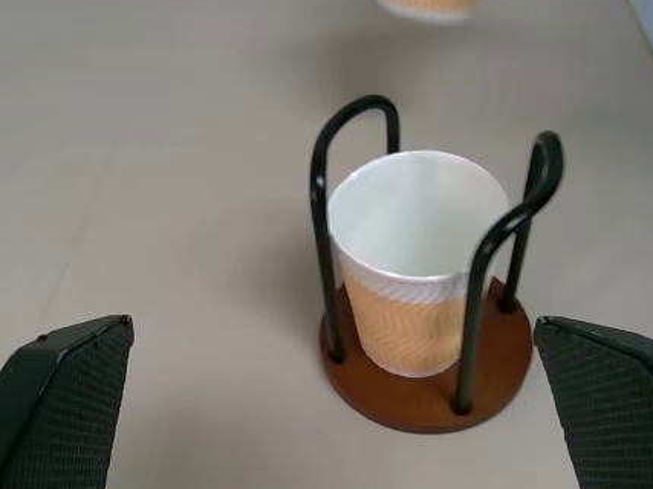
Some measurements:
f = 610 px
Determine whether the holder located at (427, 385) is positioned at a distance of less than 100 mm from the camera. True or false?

False

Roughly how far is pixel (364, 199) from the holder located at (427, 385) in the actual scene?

About 92 mm

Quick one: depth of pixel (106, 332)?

About 89 mm

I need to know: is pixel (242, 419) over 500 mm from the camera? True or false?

False

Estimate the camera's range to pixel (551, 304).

About 317 mm

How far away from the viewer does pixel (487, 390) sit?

About 278 mm

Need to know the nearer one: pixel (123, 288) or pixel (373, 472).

Pixel (373, 472)

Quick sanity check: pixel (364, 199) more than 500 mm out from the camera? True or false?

False

